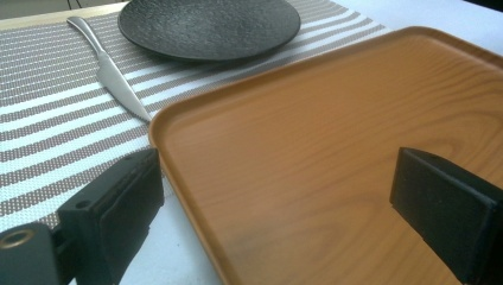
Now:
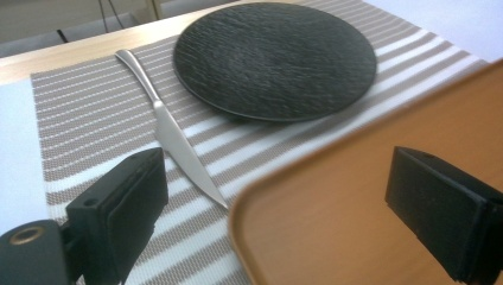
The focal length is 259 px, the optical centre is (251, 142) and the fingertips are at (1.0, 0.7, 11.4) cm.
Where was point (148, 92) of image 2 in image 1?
[94, 47]
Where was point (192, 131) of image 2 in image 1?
[132, 75]
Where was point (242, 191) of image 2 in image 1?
[164, 109]
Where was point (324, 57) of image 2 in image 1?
[256, 13]
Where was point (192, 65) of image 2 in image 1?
[137, 25]
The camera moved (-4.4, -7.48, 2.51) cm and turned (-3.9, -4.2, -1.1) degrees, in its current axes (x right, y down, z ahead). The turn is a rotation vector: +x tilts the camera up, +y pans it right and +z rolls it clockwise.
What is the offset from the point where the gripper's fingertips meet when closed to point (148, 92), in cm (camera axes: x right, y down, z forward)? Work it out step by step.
Same point in image 1: (94, 47)
Lens distortion: small
Without the rotation = (94, 47) rotated by (3.9, 4.2, 1.1) degrees = (117, 28)
Disparity in y = 28 - 92 = -64 px
Pixels from centre = 28 - 142 = -114 px
Depth = (focal length * move down - pixels from centre * move ahead) / disparity = (259 * (-7.48) - (-114) * 2.51) / (-64) = (-1937.32 - (-286.14)) / (-64) = -1651.18 / (-64) = 25.8 cm
Right of the camera = (x - centre x) * depth / focal length = (148 - 251) * 25.8 / 259 = -10.3 cm
Down from the camera = (y - centre y) * depth / focal length = (92 - 142) * 25.8 / 259 = -5.0 cm
Offset = (right, down, depth) - fingertips = (-10.3, -5.0, 25.8) - (1.0, 0.7, 11.4) = (-11.3, -5.7, 14.4) cm
Between the fingers? no
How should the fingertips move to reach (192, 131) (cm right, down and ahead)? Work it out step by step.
Same point in image 1: (132, 75)
Lens distortion: small
Without the rotation = (132, 75) rotated by (3.9, 4.2, 1.1) degrees = (154, 56)
Disparity in y = 56 - 131 = -75 px
Pixels from centre = 56 - 142 = -86 px
Depth = (focal length * move down - pixels from centre * move ahead) / disparity = (259 * (-7.48) - (-86) * 2.51) / (-75) = (-1937.32 - (-215.86)) / (-75) = -1721.46 / (-75) = 23.0 cm
Right of the camera = (x - centre x) * depth / focal length = (192 - 251) * 23.0 / 259 = -5.2 cm
Down from the camera = (y - centre y) * depth / focal length = (131 - 142) * 23.0 / 259 = -1.0 cm
Offset = (right, down, depth) - fingertips = (-5.2, -1.0, 23.0) - (1.0, 0.7, 11.4) = (-6.2, -1.7, 11.6) cm
Between the fingers? no
